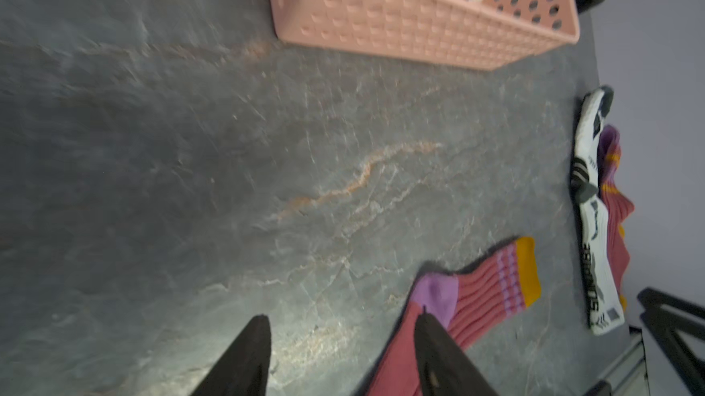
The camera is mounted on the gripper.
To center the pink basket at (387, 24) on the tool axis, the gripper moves 3.3 cm to the right and 9.2 cm up.
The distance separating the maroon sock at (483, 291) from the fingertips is 23.4 cm.
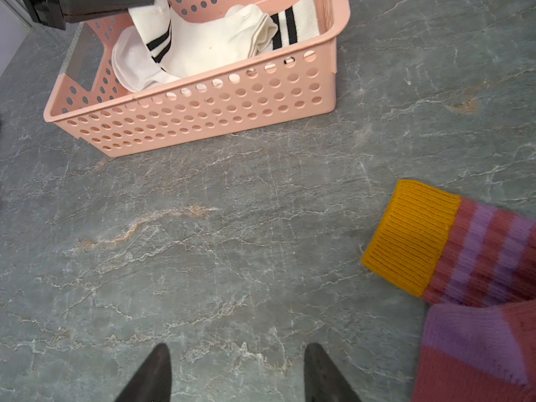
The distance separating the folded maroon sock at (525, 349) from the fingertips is 16.0 cm.
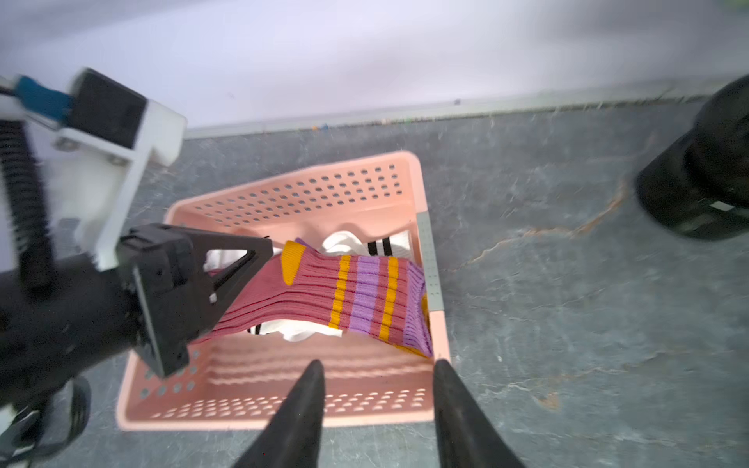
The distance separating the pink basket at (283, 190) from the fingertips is 24.9 cm.
